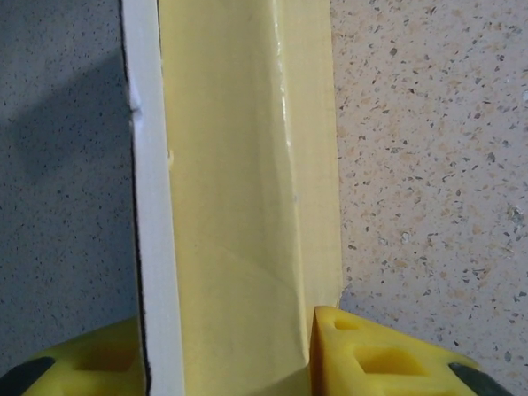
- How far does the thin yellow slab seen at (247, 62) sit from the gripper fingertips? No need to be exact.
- Roughly 7 centimetres.
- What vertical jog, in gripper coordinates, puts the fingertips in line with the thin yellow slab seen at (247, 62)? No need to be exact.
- Up by 7 centimetres.
